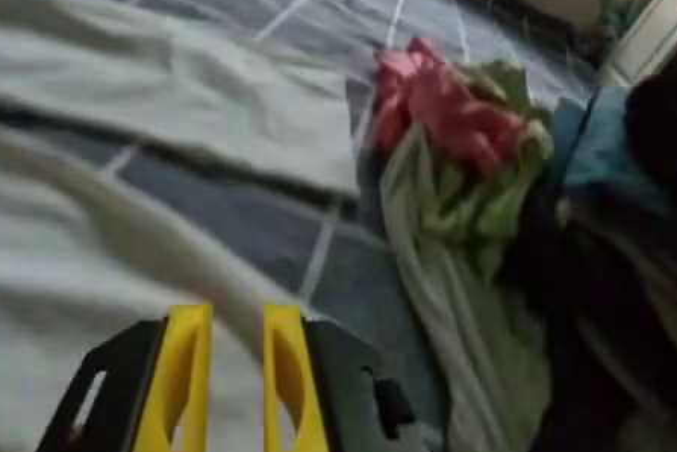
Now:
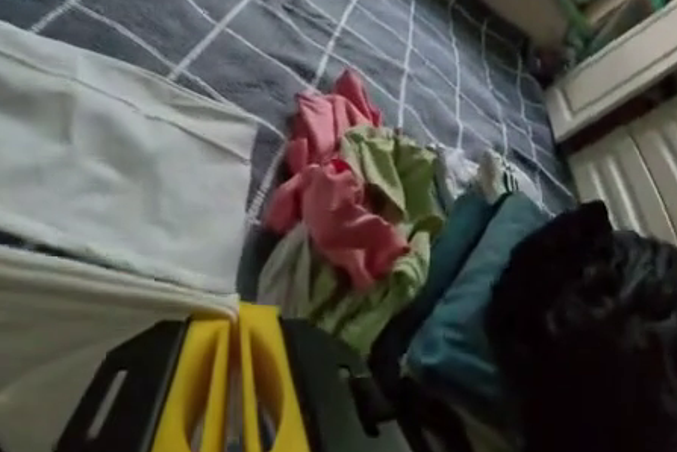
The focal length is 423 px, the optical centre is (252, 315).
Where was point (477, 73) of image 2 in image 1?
[531, 58]
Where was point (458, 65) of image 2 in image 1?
[511, 50]
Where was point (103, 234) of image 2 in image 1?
[215, 138]
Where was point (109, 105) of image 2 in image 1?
[205, 48]
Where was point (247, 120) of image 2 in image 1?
[335, 69]
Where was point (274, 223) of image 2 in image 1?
[383, 139]
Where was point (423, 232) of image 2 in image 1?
[535, 120]
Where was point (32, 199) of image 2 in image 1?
[140, 108]
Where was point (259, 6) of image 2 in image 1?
[319, 1]
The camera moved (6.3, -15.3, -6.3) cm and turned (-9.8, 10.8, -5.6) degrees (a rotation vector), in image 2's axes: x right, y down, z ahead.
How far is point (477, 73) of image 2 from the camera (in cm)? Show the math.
Same point in image 1: (531, 58)
Lens distortion: too large to triangulate
Depth ≈ 110.5 cm
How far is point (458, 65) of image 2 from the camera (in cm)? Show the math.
Same point in image 1: (511, 50)
Lens distortion: too large to triangulate
Depth ≈ 104.3 cm
